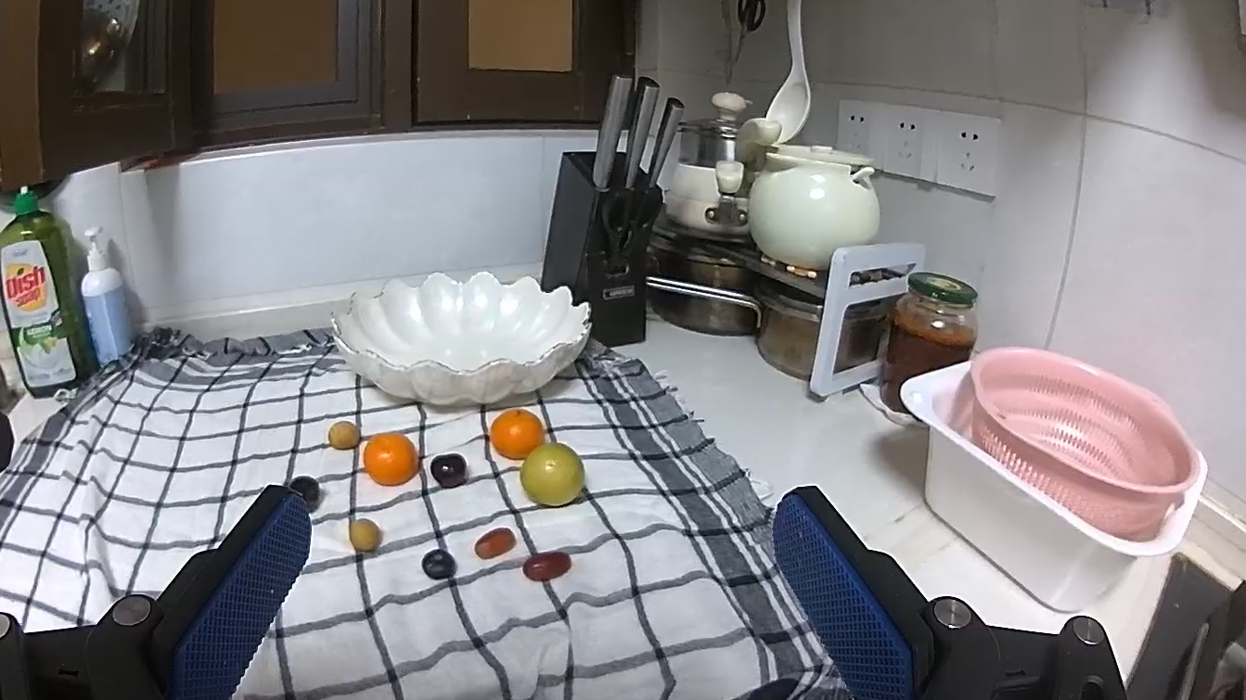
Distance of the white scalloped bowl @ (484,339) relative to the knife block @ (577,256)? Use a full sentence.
Between the knife block @ (577,256) and the white scalloped bowl @ (484,339), the distance is 15.3 cm.
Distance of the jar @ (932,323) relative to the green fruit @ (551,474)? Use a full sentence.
Between the green fruit @ (551,474) and the jar @ (932,323), the distance is 41.9 cm.
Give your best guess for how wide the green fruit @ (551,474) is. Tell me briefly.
The green fruit @ (551,474) has a width of 4.7 cm.
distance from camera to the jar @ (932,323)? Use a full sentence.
The distance between the camera and the jar @ (932,323) comes out to 49.1 cm.
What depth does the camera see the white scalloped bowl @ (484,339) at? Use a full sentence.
Measured from the camera, the white scalloped bowl @ (484,339) is 70.3 cm away.
